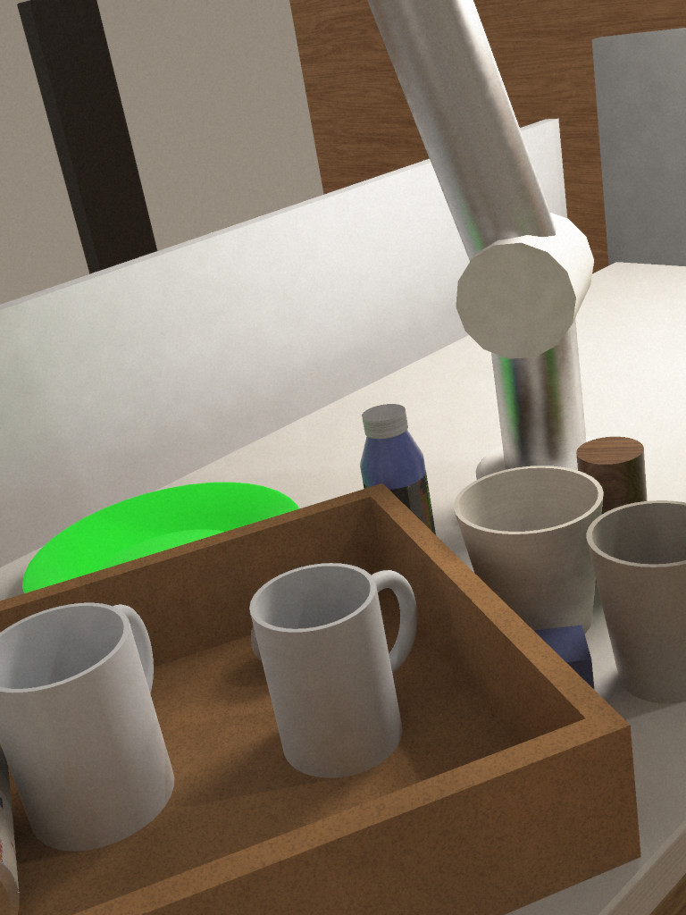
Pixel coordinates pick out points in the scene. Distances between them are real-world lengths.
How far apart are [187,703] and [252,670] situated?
4.6cm

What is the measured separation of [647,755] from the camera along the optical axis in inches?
21.94

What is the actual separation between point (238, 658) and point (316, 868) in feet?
0.892

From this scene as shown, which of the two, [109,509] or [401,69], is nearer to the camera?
[401,69]

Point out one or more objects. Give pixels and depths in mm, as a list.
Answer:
- mug (333, 665): 550 mm

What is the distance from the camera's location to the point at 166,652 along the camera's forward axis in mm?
707

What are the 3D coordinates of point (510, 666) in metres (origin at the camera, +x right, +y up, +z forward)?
(0.085, -0.106, 0.551)

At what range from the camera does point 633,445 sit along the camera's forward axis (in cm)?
68.8

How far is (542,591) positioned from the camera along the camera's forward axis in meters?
0.633

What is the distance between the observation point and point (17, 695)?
523mm

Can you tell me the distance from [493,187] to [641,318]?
523mm

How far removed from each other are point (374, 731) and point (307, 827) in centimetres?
13.5

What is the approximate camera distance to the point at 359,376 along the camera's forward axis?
4.094 ft

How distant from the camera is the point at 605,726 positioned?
18.47 inches

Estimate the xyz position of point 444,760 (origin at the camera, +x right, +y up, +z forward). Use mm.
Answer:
(54, -161, 576)

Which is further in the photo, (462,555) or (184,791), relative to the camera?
(462,555)

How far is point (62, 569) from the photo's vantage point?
836 millimetres

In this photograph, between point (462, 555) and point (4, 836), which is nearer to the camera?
point (4, 836)
